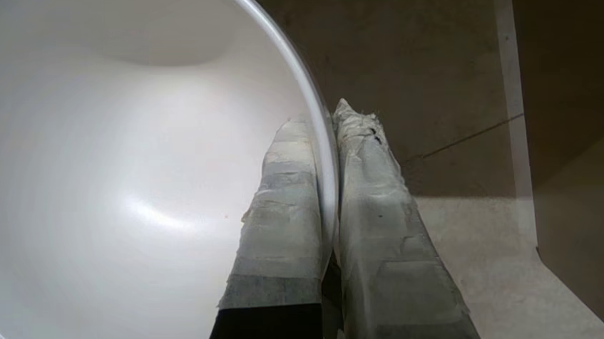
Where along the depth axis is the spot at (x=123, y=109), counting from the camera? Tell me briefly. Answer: Maybe 15.8cm.
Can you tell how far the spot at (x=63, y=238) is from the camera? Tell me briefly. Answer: 15.0cm or so.
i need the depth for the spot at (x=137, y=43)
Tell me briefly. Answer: Close to 14.4cm.
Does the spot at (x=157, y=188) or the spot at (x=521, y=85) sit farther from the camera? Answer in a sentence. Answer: It's the spot at (x=521, y=85).
